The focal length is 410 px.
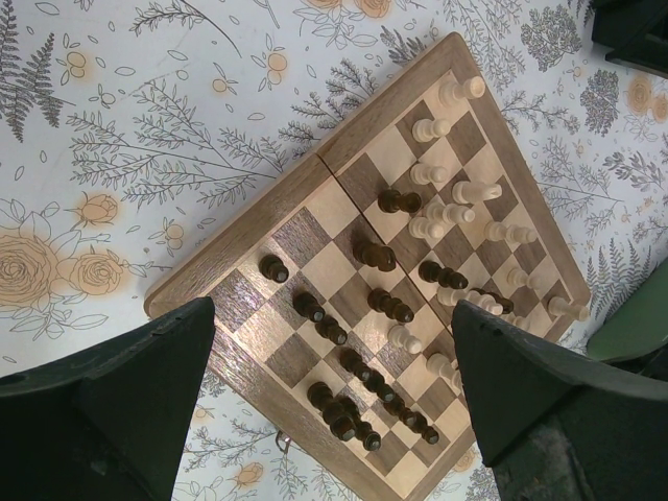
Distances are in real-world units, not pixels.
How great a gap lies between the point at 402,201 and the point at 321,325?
99 mm

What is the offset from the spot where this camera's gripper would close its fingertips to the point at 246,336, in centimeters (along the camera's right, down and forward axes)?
(-5.6, 3.4, 11.6)

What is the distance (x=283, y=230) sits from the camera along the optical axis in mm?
263

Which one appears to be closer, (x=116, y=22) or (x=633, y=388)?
(x=633, y=388)

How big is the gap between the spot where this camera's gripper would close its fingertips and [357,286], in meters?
0.14

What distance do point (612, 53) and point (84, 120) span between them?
421 mm

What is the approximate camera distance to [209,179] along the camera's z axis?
0.869ft

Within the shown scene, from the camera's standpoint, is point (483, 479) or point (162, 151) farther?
point (483, 479)

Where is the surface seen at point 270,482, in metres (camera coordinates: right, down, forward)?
(-0.051, 0.180, 0.319)

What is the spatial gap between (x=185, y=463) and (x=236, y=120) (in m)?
0.24

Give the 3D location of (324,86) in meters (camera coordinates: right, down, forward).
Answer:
(-0.008, -0.118, 0.285)

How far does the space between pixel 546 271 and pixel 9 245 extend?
15.83 inches

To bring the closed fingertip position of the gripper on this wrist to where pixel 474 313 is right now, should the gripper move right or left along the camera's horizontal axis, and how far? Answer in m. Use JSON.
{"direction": "right", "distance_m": 0.045}

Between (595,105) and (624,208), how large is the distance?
4.73 inches

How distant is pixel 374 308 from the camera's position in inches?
11.64

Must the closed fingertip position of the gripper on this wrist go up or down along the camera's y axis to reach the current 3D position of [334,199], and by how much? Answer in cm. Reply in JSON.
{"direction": "up", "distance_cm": 5.6}

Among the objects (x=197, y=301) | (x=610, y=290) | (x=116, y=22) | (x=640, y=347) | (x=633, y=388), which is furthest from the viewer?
(x=610, y=290)

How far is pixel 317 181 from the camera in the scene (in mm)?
267

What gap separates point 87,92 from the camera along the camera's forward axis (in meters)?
0.23

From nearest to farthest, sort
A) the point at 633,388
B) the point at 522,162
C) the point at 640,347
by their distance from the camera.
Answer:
the point at 633,388 → the point at 522,162 → the point at 640,347

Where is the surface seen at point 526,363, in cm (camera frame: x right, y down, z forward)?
(4.2, 2.4, 9.0)

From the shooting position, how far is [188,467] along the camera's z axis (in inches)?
11.42

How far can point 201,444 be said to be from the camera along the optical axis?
0.955 feet

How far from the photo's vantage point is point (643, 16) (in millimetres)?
334

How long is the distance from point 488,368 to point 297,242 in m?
0.17

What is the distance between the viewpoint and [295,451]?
1.061ft

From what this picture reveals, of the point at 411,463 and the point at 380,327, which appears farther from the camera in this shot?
the point at 411,463
